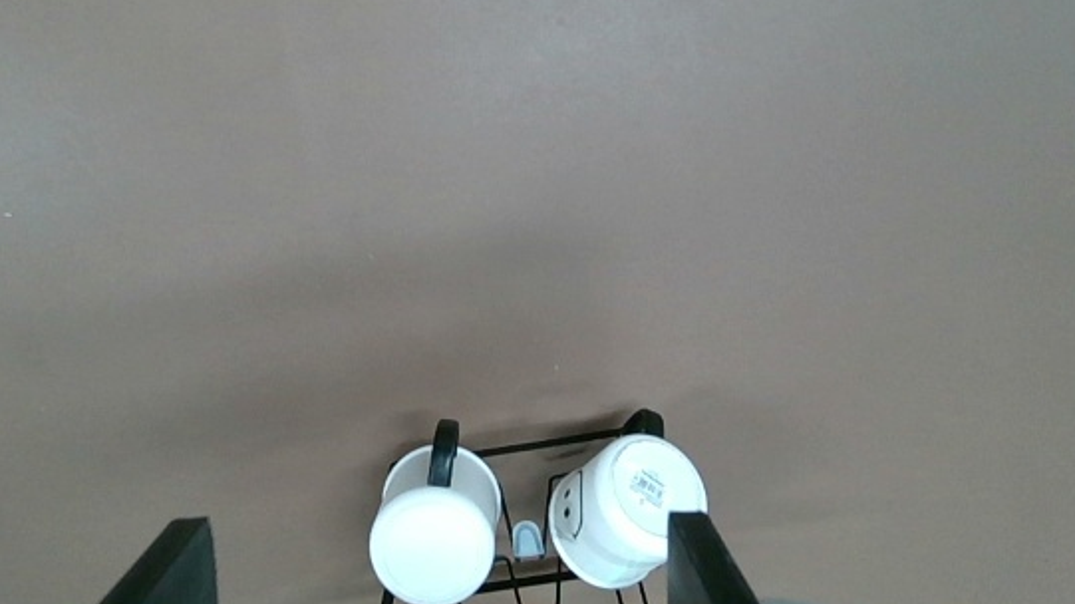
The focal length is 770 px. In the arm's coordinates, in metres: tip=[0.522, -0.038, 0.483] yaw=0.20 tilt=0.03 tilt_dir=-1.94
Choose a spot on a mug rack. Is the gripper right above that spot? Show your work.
Mug rack: pixel (531, 541)
Going straight down, the gripper lands at: (484, 237)
Error right in the image ≈ 0.033 m
Error up in the image ≈ -0.201 m
Image right, in the arm's axes = (cos(yaw), sin(yaw)) = (cos(0.20), sin(0.20)) = (0.980, 0.199)
Image up, in the arm's axes = (-sin(yaw), cos(yaw)) = (-0.199, 0.980)
Move = error right × image right + error up × image up = 0.033 × (0.980, 0.199) + (-0.201) × (-0.199, 0.980) = (0.072, -0.190) m
Target = tip + move = (0.522, -0.038) + (0.072, -0.190) = (0.594, -0.228) m
Length of the move = √(0.072² + (-0.190)²) = 0.203 m
Lined up (within 0.02 m)? 0.203 ≥ 0.02, so no
